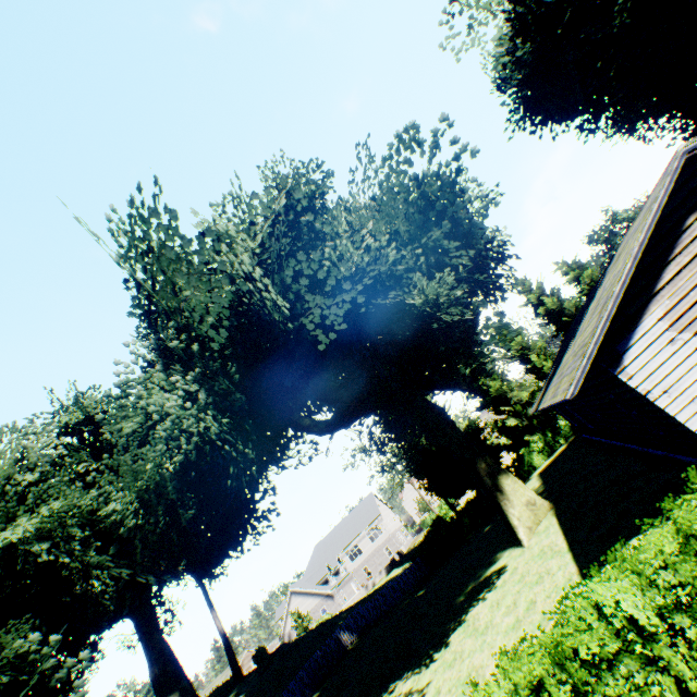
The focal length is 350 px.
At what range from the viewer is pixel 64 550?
2014 cm

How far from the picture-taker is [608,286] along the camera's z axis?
10.2 metres

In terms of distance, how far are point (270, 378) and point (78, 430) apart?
26.4 m

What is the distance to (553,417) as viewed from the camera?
1294 inches

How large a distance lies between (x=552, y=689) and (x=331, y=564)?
6426 cm

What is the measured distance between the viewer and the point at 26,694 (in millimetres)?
16891

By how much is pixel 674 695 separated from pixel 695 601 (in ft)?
3.44

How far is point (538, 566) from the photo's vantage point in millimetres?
12562

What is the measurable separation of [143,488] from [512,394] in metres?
31.8

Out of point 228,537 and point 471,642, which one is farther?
point 228,537

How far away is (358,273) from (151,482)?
21.2 meters

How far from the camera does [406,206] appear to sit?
17234 millimetres

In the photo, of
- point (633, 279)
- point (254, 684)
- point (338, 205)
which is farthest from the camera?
point (254, 684)

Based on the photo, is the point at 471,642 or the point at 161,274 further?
the point at 471,642

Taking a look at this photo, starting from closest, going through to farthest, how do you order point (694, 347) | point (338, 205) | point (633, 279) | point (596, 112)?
1. point (694, 347)
2. point (633, 279)
3. point (338, 205)
4. point (596, 112)

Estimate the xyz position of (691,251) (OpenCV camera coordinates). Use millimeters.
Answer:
(8423, -2397, 8570)

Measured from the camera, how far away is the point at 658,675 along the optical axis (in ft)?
13.5

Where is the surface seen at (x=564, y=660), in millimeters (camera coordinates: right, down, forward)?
(2774, 4004, 4473)

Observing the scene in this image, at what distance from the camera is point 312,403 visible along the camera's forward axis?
24.5 meters

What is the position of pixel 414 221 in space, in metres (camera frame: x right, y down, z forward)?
(3.40, -6.55, 17.98)

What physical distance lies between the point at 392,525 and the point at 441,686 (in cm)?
5784

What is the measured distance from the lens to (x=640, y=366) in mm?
8570

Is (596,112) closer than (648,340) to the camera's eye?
No
